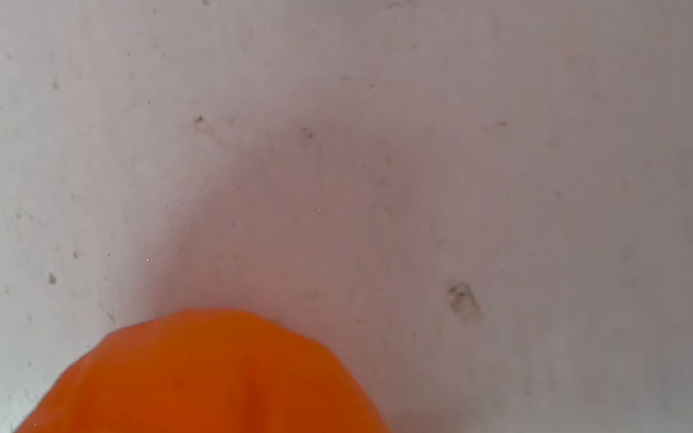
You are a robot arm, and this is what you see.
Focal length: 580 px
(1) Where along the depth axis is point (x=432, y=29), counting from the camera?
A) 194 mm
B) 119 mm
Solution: B
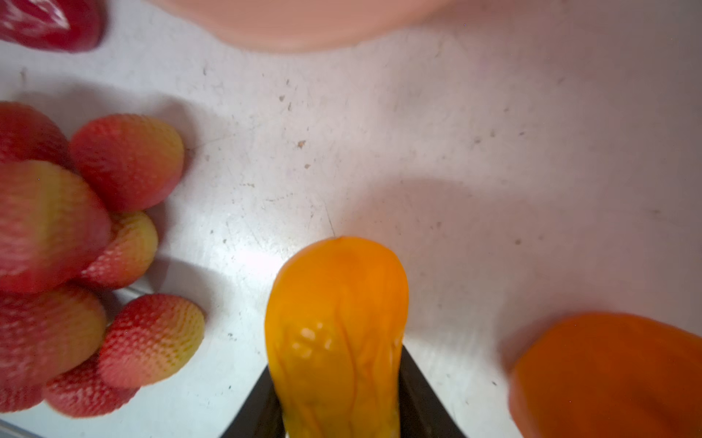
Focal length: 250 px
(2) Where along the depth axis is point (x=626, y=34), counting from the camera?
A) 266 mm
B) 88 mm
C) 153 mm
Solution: B
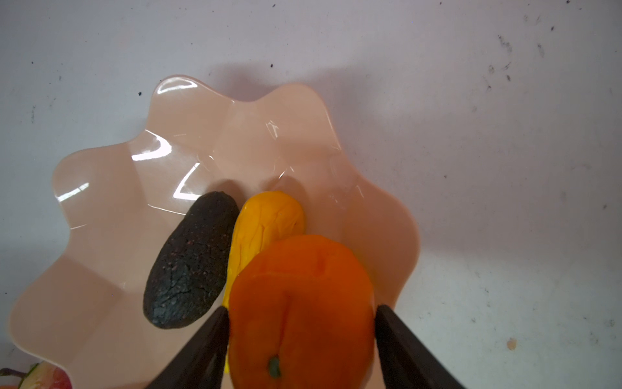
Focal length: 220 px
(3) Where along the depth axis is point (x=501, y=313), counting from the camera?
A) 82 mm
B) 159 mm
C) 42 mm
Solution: B
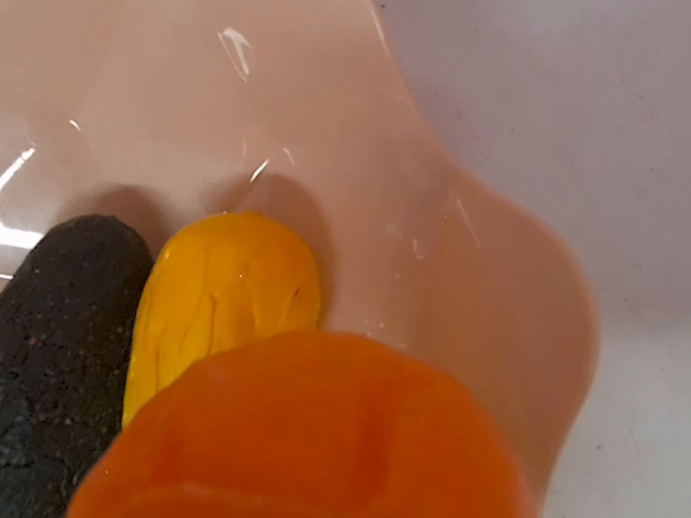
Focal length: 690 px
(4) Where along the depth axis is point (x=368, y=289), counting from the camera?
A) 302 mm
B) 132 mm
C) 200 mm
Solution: C
